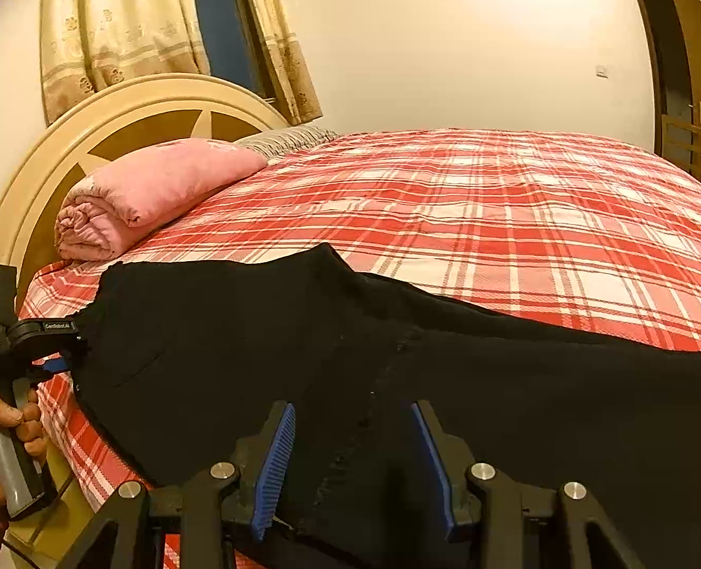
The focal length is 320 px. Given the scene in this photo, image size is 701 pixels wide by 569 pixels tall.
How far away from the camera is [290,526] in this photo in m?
0.112

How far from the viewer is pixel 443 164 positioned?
643 mm

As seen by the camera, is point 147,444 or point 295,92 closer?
point 147,444

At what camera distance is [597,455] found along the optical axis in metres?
0.102

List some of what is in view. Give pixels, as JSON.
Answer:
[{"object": "round wooden headboard", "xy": [83, 138]}, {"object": "door", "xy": [697, 80]}]

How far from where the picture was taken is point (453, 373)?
16.5 cm

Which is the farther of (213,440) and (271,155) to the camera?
(271,155)

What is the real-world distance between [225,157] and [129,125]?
0.546 metres

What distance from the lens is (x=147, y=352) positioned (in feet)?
0.778

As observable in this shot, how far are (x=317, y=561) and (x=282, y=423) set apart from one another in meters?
0.070

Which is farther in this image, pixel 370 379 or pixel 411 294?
pixel 411 294

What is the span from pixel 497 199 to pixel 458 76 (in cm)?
167.4

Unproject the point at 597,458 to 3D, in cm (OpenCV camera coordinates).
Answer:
(11.8, 7.7, 10.2)

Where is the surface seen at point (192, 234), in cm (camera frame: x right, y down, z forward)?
(-28.6, -9.9, 53.6)

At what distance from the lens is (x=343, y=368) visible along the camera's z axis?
0.185 metres

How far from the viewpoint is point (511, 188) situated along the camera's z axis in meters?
0.461

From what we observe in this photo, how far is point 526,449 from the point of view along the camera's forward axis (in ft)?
0.391

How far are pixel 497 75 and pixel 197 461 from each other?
2213 mm
